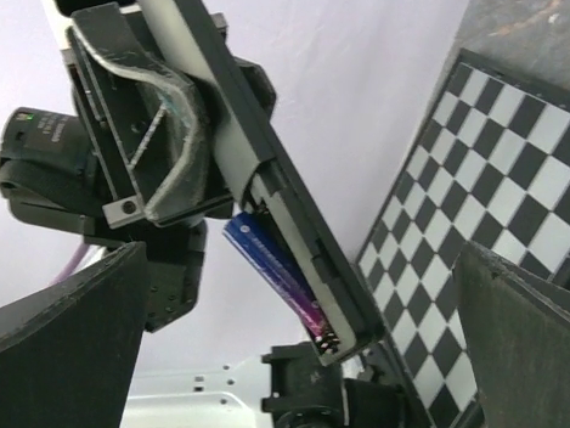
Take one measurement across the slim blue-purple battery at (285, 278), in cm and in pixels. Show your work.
True span ≈ 4.1 cm
Endpoints: (232, 218), (327, 326)
Apparent span = √((327 − 232)² + (326 − 218)²) = 144 px
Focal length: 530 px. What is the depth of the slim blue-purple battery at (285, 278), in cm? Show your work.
Distance from the camera = focal length × true span / apparent span = 530 × 4.1 / 144 = 15.1 cm
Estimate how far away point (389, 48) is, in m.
0.750
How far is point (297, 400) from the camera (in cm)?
46.3
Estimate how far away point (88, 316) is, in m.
0.106
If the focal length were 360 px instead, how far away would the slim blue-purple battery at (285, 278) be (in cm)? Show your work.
Distance from the camera = focal length × true span / apparent span = 360 × 4.1 / 144 = 10.2 cm
